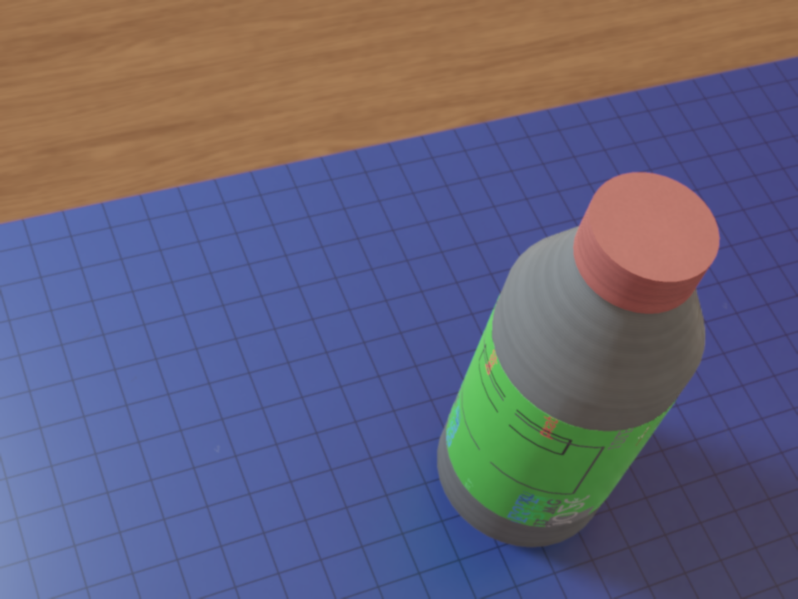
closer one (pixel (640,205), pixel (480,542)) ... Pixel (640,205)
dist pixel (62,224) to the bottle at (579,362) ... 18.7 cm
closer one (the bottle at (579,362), pixel (769,298)) ... The bottle at (579,362)
camera depth of pixel (529,448) ... 33.5 cm
